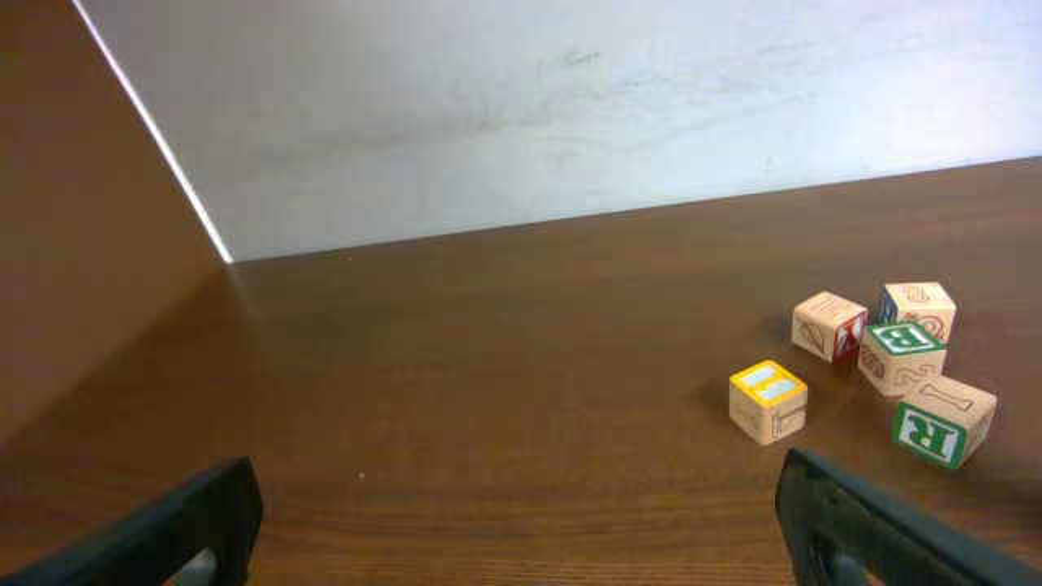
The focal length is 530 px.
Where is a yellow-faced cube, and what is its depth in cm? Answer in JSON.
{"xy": [769, 391], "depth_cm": 29.0}
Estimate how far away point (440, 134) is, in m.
0.605
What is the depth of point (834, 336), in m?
0.328
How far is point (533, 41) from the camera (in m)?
0.541
